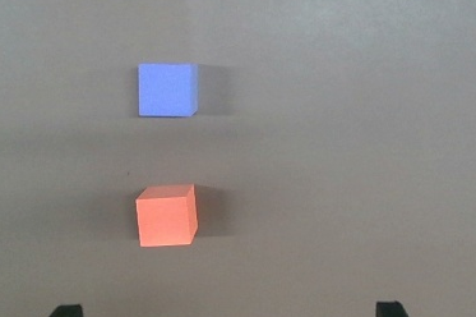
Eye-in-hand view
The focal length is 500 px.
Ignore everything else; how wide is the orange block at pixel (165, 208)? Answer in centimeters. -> 7.0 centimeters
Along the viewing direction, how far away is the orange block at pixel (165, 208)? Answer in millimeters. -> Looks like 601 millimeters.
